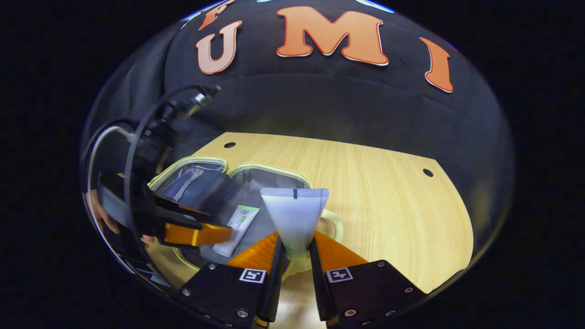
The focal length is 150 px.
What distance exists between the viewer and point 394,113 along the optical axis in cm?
40.0

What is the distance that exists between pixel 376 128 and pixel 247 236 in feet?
1.84

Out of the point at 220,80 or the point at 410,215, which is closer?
the point at 410,215

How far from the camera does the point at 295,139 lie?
610mm

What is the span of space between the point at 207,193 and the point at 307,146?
409 millimetres

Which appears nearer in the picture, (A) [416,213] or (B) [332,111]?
(A) [416,213]

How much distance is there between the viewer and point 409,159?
1.610 feet

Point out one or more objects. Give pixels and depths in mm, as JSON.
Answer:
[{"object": "suitcase handle", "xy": [336, 224], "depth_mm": 228}, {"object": "pale tube", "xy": [295, 219], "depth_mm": 94}, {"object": "wooden table", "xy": [379, 192], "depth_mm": 363}]

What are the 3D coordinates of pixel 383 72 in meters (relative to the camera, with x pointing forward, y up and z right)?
(0.299, 0.347, 0.279)

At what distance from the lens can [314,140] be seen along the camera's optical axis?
0.60 metres

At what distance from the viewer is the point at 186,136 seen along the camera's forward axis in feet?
2.23

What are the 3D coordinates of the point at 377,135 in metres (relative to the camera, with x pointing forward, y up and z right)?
(0.493, 0.150, 0.321)

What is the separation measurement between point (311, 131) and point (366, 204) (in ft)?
1.25

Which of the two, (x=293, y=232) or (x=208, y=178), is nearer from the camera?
(x=293, y=232)

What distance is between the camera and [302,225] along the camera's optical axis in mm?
96

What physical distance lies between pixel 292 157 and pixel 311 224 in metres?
0.42

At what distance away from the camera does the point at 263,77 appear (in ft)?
1.39

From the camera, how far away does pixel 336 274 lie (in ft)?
0.20
